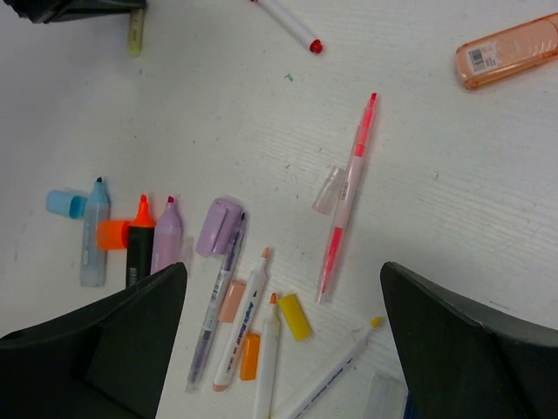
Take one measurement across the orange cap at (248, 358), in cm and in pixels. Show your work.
Actual size ≈ 3.3 cm
Opposite edges: (246, 380), (252, 333)
Size in the image = √((252 - 246)² + (380 - 333)²) = 47 px
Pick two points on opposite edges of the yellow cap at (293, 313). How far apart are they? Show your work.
Actual size ≈ 3.1 cm
Opposite edges: (285, 295), (304, 338)
Size in the image = √((304 - 285)² + (338 - 295)²) = 47 px
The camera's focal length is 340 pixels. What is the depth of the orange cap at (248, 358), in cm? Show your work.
Depth = focal length × actual size / size in the image = 340 × 3.3 / 47 = 23.9 cm
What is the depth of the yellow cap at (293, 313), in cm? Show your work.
Depth = focal length × actual size / size in the image = 340 × 3.1 / 47 = 22.4 cm
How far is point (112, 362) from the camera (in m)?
0.09
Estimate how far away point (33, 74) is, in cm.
39.7
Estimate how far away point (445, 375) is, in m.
0.09
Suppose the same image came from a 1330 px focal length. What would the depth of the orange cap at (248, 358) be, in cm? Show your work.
Depth = focal length × actual size / size in the image = 1330 × 3.3 / 47 = 93.4 cm
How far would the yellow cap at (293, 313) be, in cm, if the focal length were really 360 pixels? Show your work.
Depth = focal length × actual size / size in the image = 360 × 3.1 / 47 = 23.7 cm
